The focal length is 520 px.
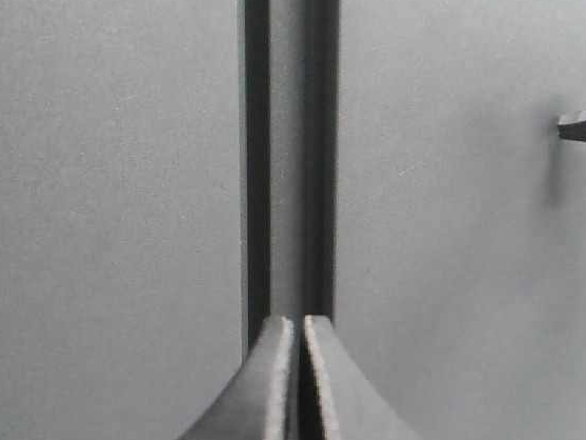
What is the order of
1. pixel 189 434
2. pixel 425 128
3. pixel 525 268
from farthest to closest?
pixel 525 268 > pixel 425 128 > pixel 189 434

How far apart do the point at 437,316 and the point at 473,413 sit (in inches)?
3.64

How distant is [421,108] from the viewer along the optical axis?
0.959ft

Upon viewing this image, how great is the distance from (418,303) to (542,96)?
172 mm

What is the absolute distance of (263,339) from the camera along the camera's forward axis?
0.099 m

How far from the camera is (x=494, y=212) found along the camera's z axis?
35.4 centimetres

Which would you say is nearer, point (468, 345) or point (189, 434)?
point (189, 434)

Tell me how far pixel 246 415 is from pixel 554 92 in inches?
14.59

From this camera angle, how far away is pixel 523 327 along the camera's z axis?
39.7 centimetres

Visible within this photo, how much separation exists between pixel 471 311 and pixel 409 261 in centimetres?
7.7

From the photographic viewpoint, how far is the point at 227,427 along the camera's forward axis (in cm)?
7.1

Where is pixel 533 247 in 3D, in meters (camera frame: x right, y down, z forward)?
(0.180, 0.021, 0.388)

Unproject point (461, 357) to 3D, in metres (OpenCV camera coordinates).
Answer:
(0.115, 0.094, 0.358)

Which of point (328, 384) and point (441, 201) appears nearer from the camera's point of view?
point (328, 384)

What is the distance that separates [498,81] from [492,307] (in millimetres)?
156

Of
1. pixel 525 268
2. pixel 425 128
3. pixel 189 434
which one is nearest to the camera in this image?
pixel 189 434

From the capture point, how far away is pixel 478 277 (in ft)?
1.168

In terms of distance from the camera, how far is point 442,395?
13.82 inches

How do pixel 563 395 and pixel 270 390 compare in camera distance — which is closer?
pixel 270 390

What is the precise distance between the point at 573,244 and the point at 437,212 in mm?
171

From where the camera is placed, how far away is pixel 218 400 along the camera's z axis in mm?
79

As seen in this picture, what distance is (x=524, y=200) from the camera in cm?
37.2

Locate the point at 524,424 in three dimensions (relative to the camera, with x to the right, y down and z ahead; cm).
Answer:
(18.3, 16.2, 41.7)
